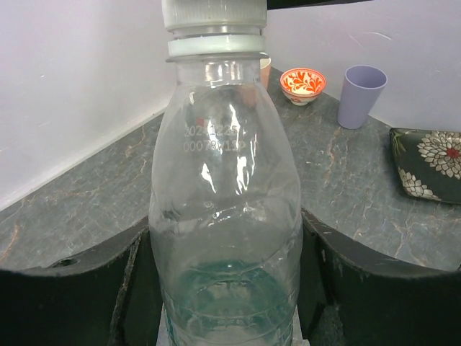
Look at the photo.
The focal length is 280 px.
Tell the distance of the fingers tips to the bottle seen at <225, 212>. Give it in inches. 2.6 inches
